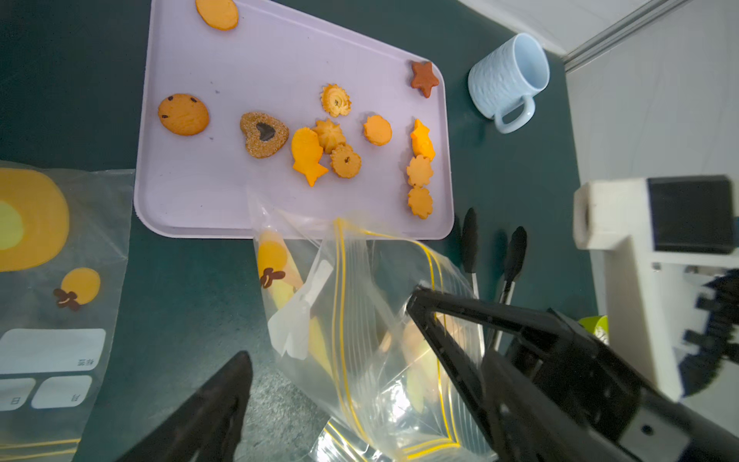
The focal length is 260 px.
what's the in-plane offset to the tray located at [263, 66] from the tool tip's line
[A] left: 121 mm, down: 104 mm
[B] right: 121 mm, down: 104 mm
[C] right: 121 mm, up: 104 mm
[D] left: 121 mm, up: 104 mm
D
what's the in-plane offset to the brown star located at [424, 79] from the tool tip's line
[A] right: 90 mm, up: 92 mm
[B] right: 90 mm, down: 92 mm
[C] left: 90 mm, down: 92 mm
[D] left: 90 mm, up: 92 mm
A
How far in front of the tool tip does the brown star located at [424, 79] sit along the gripper's axis, ignoring sideways offset?
[A] 90 mm
[B] 383 mm
[C] 186 mm
B
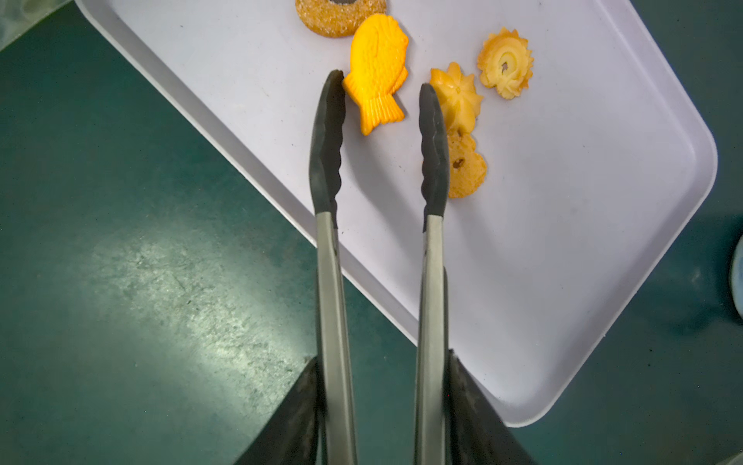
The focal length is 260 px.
what's the in-plane offset to the orange fish from the tool tip's line
[A] left: 3 mm, up: 94 mm
[B] left: 3 mm, down: 94 mm
A
How far in front of the tool tip does the orange fish sit along the gripper's axis, ignoring sideways offset?
[A] 250 mm
[B] 548 mm
[C] 114 mm
C
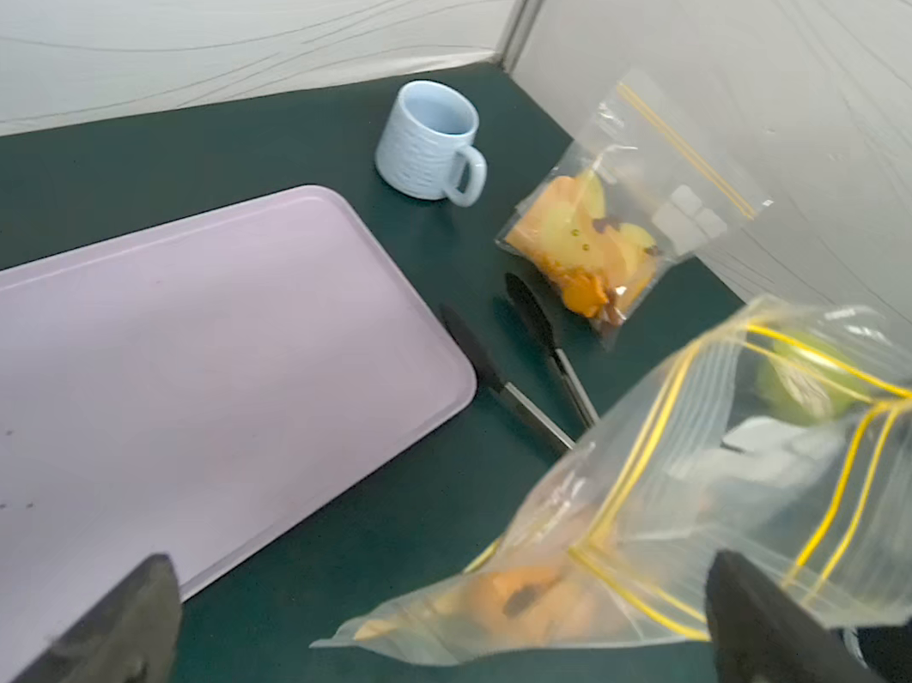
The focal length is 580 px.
How far in front of the tool tip does the lilac tray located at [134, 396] sit along the gripper's axis, ignoring sideways offset?
[A] 187 mm
[B] 130 mm
[C] 269 mm
C
